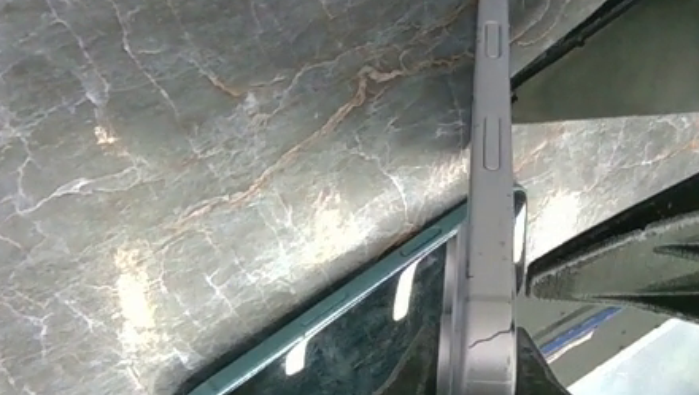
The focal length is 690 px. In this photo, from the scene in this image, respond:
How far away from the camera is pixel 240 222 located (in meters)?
0.195

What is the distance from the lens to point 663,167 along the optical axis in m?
0.338

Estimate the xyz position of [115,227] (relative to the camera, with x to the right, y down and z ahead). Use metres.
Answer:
(-0.054, 0.008, 0.175)

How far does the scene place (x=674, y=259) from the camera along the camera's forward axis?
0.156 metres

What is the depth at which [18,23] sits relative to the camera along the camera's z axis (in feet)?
0.465

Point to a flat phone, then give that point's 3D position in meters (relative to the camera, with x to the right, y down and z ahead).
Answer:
[316,368], at (-0.010, 0.058, 0.233)

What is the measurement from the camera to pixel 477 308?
97 millimetres

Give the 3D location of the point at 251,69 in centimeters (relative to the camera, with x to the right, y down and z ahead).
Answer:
(-2.2, -3.0, 17.3)

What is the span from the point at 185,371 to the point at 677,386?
54.3 centimetres

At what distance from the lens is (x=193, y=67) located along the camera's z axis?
0.541 ft

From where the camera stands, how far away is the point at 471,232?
10.9 cm

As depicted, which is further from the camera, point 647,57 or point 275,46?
point 647,57

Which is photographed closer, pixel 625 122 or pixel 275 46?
pixel 275 46

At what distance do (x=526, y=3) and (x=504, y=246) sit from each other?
0.134m

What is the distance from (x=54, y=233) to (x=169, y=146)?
0.031 m

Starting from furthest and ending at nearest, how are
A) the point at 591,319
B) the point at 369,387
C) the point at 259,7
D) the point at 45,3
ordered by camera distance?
the point at 591,319 → the point at 369,387 → the point at 259,7 → the point at 45,3

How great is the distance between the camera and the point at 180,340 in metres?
0.205

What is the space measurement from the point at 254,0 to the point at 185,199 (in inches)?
2.03
